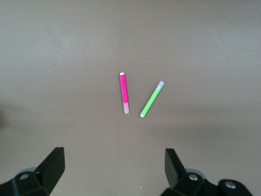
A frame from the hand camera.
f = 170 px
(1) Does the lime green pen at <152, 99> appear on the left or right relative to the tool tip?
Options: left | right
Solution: right
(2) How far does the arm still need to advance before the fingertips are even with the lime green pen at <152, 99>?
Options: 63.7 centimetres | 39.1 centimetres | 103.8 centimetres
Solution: 39.1 centimetres
